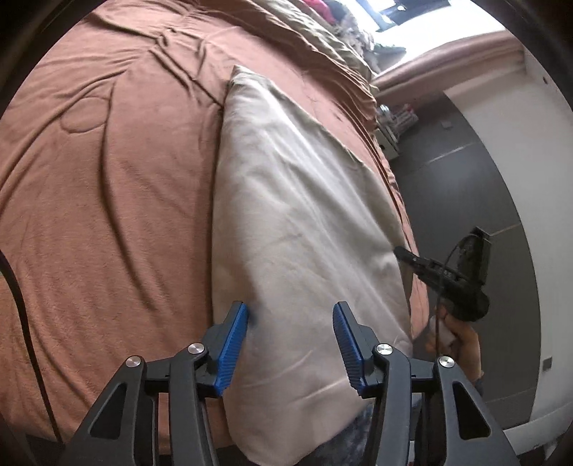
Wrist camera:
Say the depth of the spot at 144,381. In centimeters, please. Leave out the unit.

5.5

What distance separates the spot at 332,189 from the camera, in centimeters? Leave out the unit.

21.8

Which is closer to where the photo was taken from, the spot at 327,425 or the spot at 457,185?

spot at 327,425

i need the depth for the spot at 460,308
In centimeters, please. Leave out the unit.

19.7

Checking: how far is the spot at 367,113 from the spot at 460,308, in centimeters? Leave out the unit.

77.2

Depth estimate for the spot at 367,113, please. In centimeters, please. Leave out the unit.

68.7

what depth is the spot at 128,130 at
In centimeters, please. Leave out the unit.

12.8

